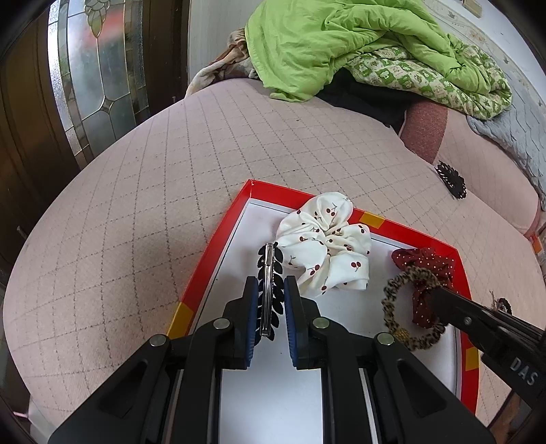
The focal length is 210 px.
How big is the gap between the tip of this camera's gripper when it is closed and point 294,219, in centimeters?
6.1

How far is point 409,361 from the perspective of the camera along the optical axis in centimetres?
5.0

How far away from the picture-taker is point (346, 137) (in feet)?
1.16

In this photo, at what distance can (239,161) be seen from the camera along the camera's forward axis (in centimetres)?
26.1

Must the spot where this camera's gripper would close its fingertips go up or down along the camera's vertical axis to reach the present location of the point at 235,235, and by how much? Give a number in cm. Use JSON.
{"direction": "up", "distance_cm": 2.9}

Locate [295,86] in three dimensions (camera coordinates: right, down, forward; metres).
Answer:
(0.052, -0.309, 0.378)

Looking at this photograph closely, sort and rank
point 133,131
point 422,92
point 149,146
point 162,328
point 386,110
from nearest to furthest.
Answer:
point 162,328
point 149,146
point 133,131
point 422,92
point 386,110

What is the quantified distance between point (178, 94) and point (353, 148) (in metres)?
0.80

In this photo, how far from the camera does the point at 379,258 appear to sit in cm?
18.5

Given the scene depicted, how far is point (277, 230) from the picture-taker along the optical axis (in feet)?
0.57

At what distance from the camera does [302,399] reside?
0.341 ft

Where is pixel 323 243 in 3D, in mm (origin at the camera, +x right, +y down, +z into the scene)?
(38, 10, 152)

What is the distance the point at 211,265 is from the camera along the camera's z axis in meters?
0.15

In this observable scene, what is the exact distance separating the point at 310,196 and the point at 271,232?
48 mm

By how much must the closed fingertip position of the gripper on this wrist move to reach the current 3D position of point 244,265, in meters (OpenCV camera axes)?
(-0.021, -0.006, 0.033)

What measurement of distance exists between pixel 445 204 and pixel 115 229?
0.51 meters

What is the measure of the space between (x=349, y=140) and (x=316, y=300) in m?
0.31

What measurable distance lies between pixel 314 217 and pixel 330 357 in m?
0.13

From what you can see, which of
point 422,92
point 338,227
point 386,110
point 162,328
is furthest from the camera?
point 386,110

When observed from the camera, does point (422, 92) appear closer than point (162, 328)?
No

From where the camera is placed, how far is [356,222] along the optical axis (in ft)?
0.64

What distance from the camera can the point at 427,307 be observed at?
5.30 inches

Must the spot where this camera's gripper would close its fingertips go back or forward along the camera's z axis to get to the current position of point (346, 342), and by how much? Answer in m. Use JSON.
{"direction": "back", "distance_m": 0.064}

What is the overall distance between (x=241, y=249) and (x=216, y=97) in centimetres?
39.0

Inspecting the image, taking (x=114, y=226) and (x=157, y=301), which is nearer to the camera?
(x=157, y=301)

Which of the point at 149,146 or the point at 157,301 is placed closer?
the point at 157,301

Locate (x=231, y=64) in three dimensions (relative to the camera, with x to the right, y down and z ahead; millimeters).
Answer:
(-114, -469, 456)
